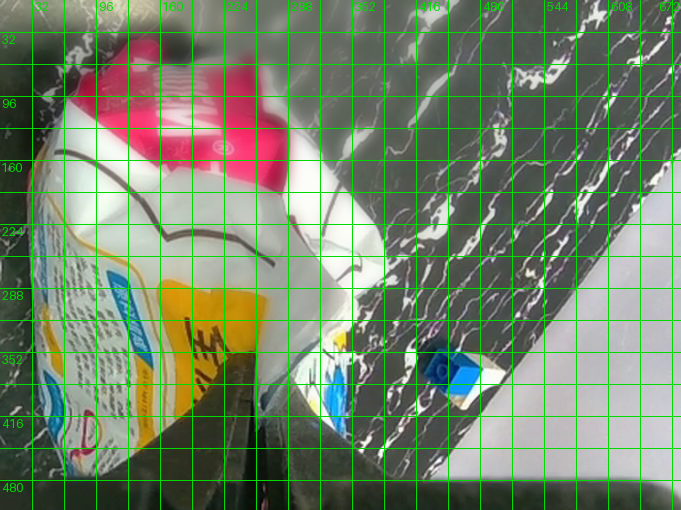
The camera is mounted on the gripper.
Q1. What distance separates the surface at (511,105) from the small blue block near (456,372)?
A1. 24.3 cm

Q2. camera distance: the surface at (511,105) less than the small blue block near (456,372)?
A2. yes

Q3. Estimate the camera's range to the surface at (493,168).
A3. 54.2 cm

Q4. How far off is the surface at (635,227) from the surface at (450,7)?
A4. 39.5 cm

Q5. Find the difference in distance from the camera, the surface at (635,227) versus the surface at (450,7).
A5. 27.8 cm

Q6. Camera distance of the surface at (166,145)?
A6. 20.2 cm

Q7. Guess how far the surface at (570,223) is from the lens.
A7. 64.9 cm

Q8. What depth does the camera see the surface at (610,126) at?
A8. 61.0 cm

